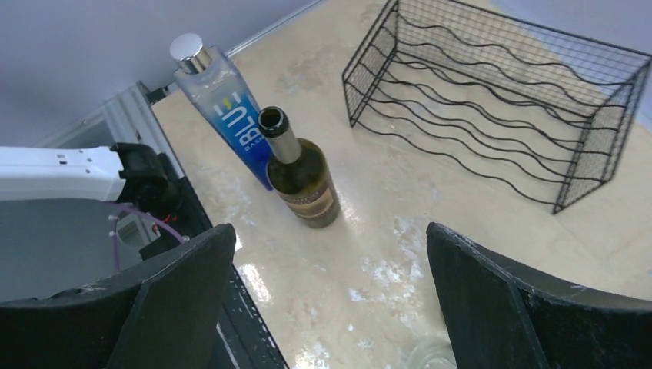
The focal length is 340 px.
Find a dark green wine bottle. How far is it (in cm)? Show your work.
Location: (297, 167)
Opposite edges: (267, 176), (324, 157)
Apparent span = sqrt((324 - 267)^2 + (176 - 157)^2) = 60 px
Real span: about 7.0 cm
Distance from the camera = focal length * real span / apparent span = 340 * 7.0 / 60 = 39.7 cm
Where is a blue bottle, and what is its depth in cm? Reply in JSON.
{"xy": [211, 82], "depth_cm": 34.1}
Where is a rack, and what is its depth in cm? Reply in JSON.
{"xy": [508, 95], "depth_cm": 60.4}
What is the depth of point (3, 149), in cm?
37.5
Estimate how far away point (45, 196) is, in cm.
40.7
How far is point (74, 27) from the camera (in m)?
0.57
